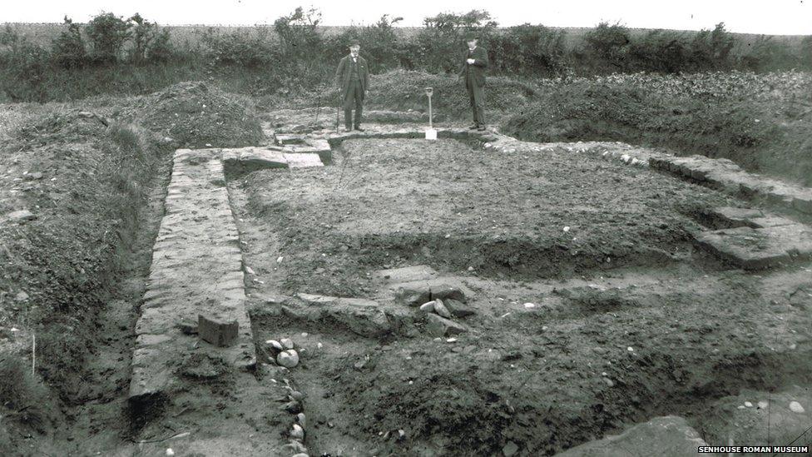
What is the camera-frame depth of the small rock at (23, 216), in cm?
463.3
